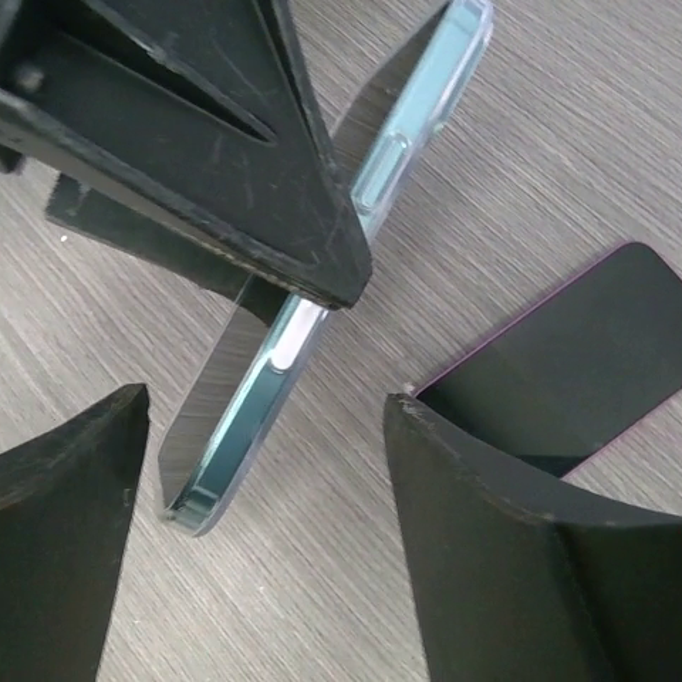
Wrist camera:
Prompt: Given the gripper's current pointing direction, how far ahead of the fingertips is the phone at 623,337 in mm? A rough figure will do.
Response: 88 millimeters

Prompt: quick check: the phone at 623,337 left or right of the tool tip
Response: Right

